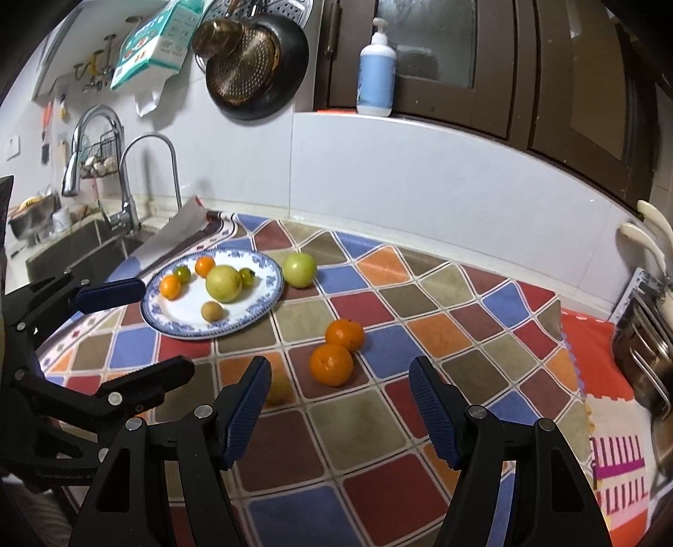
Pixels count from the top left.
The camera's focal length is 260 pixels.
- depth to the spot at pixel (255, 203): 494 millimeters
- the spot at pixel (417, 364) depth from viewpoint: 106 millimeters
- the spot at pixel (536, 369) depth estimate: 262 millimeters
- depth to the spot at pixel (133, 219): 535 millimeters
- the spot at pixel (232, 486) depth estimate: 147 millimeters
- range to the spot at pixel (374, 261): 424 millimeters
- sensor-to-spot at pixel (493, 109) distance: 305 millimeters
